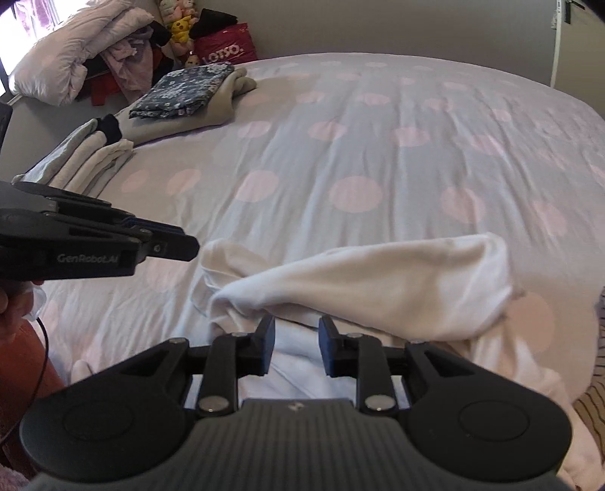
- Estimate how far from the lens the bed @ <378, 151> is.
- 0.421 m
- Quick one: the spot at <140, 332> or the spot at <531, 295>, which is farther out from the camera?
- the spot at <140, 332>
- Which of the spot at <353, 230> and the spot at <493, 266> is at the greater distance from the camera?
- the spot at <353, 230>
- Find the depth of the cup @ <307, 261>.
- This photo doesn't show any cup.
